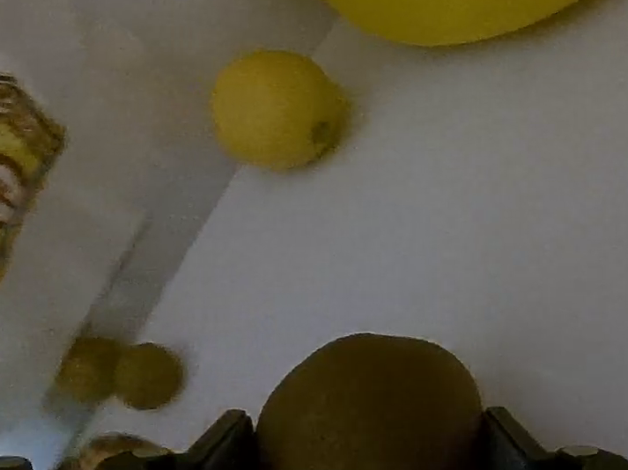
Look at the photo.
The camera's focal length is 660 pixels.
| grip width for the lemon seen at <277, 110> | 6.2 centimeters |
